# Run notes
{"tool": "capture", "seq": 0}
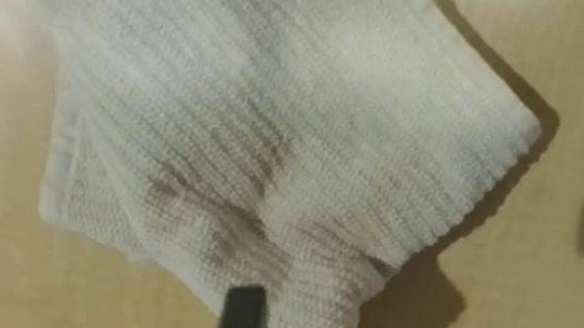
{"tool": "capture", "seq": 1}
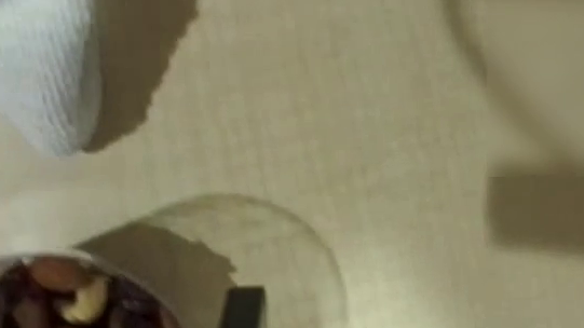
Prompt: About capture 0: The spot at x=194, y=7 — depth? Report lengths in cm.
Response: 27.3

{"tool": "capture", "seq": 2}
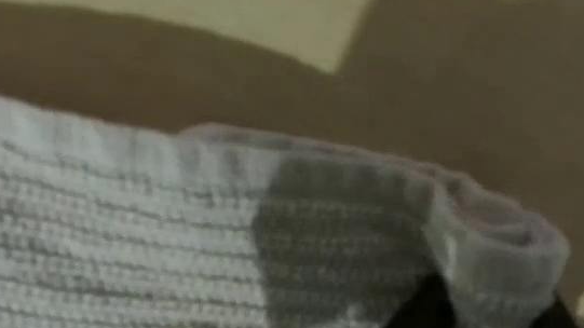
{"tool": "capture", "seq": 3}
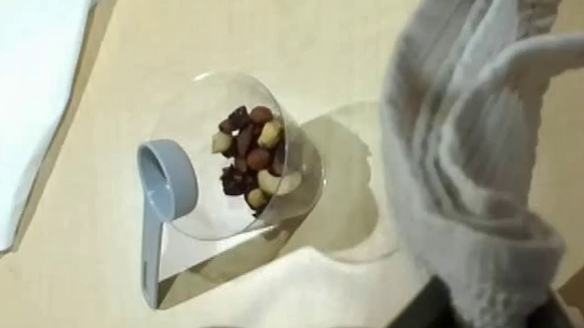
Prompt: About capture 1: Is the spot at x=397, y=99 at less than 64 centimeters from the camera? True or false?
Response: True.

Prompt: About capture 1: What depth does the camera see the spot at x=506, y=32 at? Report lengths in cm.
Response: 28.0

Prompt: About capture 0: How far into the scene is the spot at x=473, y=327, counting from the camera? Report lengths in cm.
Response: 32.8

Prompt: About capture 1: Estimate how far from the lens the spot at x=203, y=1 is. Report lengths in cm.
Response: 27.0

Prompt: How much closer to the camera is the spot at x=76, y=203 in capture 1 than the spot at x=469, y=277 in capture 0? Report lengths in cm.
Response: 4.6

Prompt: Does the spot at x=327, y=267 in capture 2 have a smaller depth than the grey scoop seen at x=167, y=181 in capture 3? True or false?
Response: True.

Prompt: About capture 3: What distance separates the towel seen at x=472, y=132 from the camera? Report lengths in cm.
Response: 15.2

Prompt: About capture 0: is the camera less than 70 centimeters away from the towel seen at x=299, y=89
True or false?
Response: True.

